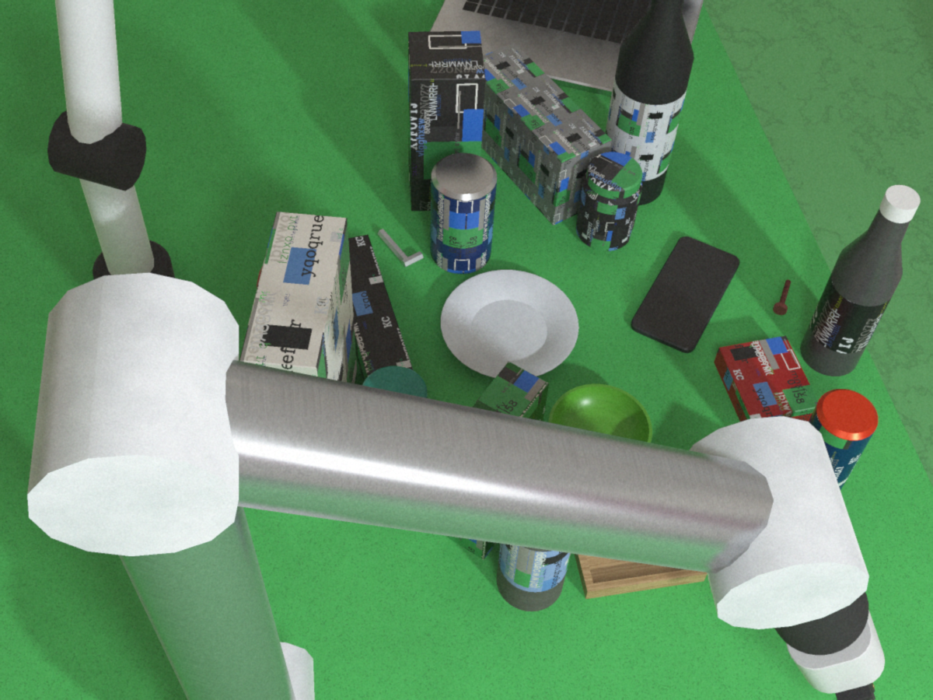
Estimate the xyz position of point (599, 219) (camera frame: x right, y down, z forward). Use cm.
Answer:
(14.0, -13.7, 126.5)

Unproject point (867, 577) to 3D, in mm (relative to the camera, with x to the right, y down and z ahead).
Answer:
(226, 128, 677)

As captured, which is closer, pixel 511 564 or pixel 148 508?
pixel 148 508

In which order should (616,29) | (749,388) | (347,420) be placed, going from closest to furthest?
(347,420) → (749,388) → (616,29)

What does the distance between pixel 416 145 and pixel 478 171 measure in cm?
8.8

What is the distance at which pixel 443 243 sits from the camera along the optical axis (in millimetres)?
1245

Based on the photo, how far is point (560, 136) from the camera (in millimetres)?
1271

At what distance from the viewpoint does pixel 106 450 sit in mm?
481

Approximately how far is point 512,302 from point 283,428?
2.406 feet

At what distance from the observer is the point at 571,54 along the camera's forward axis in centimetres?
148.2

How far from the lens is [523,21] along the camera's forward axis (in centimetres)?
151.5

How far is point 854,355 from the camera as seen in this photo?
1193mm

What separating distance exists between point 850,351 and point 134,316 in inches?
33.28

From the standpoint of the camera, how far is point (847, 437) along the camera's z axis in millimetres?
1020

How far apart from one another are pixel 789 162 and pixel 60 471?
2324 mm

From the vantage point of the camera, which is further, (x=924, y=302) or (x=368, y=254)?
(x=924, y=302)

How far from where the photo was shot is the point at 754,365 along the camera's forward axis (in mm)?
1191

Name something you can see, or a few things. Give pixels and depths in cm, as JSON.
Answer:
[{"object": "plate", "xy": [509, 323], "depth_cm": 124.0}, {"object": "jar", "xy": [609, 201], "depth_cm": 124.3}]
